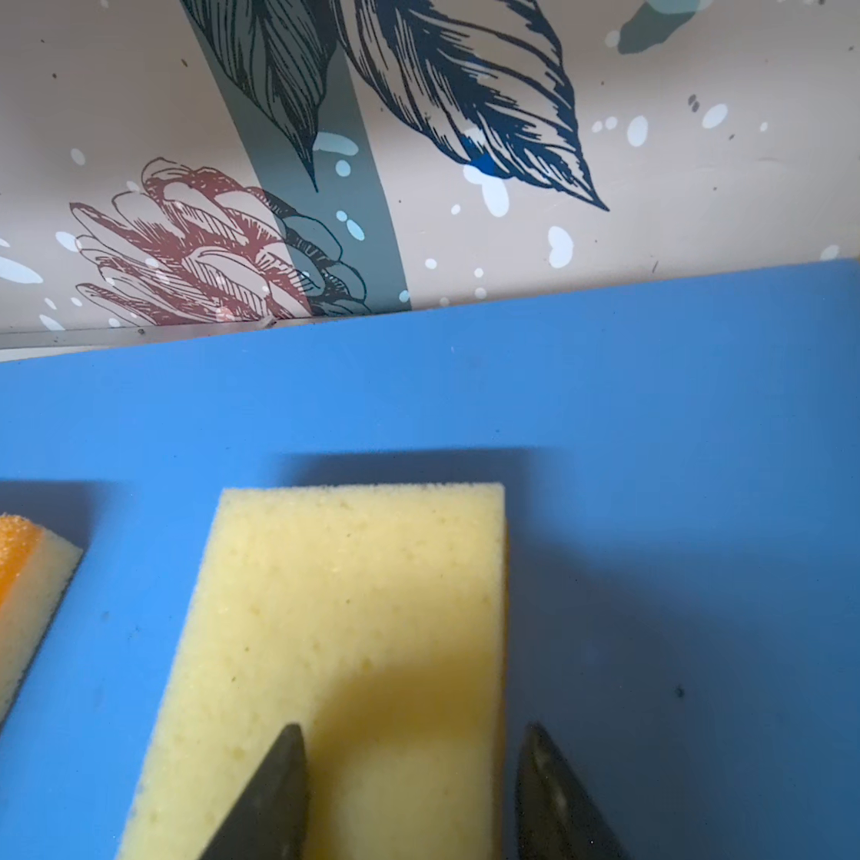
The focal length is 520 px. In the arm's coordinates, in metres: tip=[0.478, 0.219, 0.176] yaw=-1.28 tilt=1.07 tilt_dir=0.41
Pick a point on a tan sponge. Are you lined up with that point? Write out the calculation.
Tan sponge: at (347, 608)
Going straight down, the gripper lands at: (406, 749)
Offset right in the image ≈ -0.011 m
Offset up in the image ≈ 0.024 m
Image right, in the arm's axes = (cos(yaw), sin(yaw)) = (cos(-1.28), sin(-1.28)) = (0.287, -0.958)
Image up, in the arm's axes = (-sin(yaw), cos(yaw)) = (0.958, 0.287)
Move = offset right · image right + offset up · image up = -0.011 · (0.287, -0.958) + 0.024 · (0.958, 0.287) = (0.020, 0.017) m
New position = tip + move = (0.478, 0.219) + (0.020, 0.017) = (0.498, 0.236) m
Length of the move = √(0.020² + 0.017²) = 0.026 m
Lined up (within 0.02 m)? 0.026 ≥ 0.02, so no
